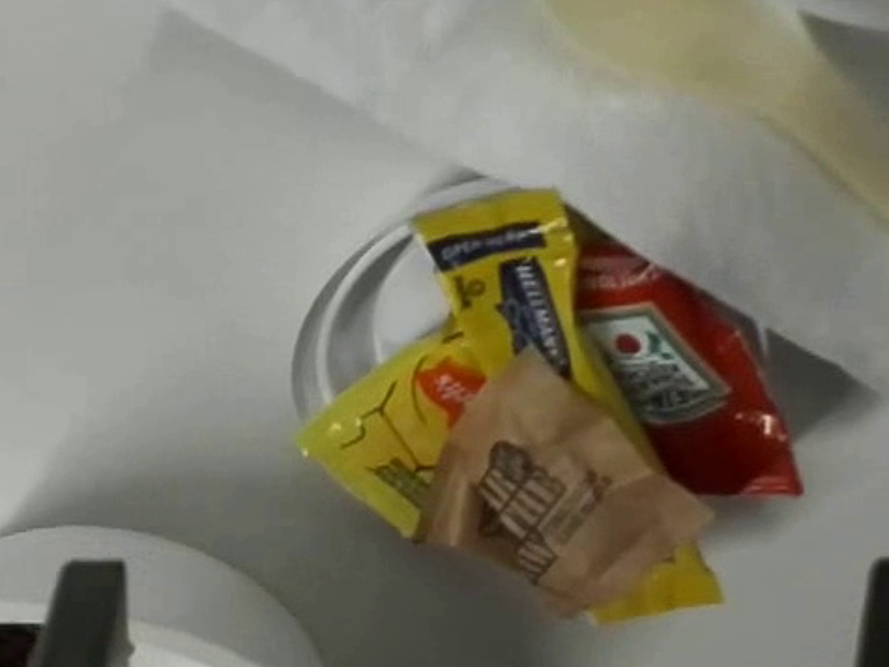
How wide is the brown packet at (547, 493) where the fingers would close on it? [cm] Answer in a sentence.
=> A gripper closing on the brown packet at (547, 493) needs an opening of about 4.9 centimetres.
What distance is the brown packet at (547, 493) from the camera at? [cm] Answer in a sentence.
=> The brown packet at (547, 493) lies at roughly 27.1 centimetres from the camera.
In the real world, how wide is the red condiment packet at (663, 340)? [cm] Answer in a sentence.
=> The estimated width of the red condiment packet at (663, 340) is 2.4 centimetres.
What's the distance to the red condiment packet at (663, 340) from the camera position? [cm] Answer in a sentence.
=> The distance between the lens and the red condiment packet at (663, 340) is 26.0 centimetres.
